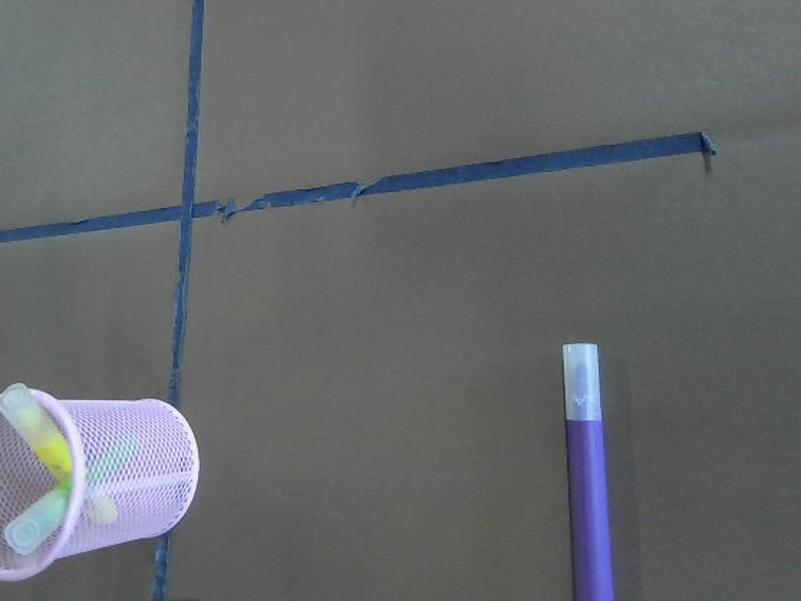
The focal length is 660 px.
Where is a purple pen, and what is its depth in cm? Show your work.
Position in the image: (592, 551)
Edge pixels: (569, 473), (605, 471)
Span in the image = √((605 - 569)² + (473 - 471)²) = 36 px
Actual span ≈ 1.5 cm
Distance from the camera = focal length × actual span / span in the image = 660 × 1.5 / 36 = 27.5 cm
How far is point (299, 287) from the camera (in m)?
0.394
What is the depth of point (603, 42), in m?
0.349
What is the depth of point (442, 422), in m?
0.342
